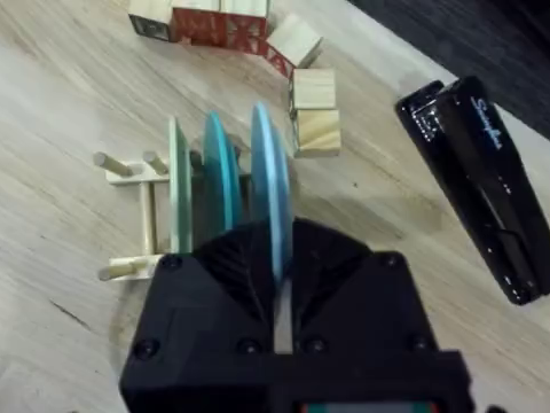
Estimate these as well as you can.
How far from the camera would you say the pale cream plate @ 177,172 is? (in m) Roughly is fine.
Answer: 0.21 m.
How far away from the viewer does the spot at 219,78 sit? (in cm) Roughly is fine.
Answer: 32 cm.
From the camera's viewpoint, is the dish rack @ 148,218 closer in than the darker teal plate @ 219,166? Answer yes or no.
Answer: No.
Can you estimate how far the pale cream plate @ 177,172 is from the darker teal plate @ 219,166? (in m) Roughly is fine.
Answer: 0.02 m.
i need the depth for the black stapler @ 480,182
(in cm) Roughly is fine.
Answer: 30 cm.
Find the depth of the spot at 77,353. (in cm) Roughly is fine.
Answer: 30 cm.
